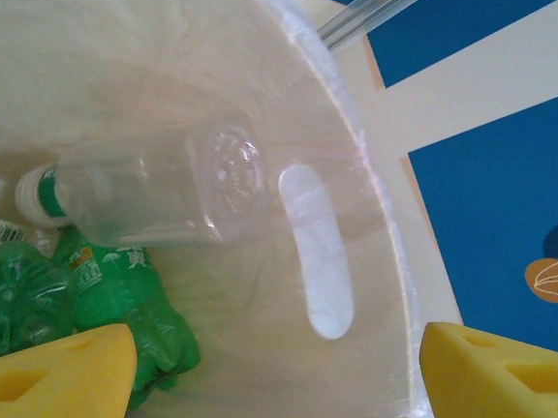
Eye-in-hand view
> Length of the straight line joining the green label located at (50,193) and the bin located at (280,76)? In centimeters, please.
16
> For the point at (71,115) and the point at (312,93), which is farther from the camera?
point at (71,115)
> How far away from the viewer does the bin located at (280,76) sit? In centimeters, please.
17
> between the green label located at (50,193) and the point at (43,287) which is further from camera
green label located at (50,193)
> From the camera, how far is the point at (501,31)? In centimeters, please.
50
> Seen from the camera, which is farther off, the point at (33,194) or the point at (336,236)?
point at (33,194)
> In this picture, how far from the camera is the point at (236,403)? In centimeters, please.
21
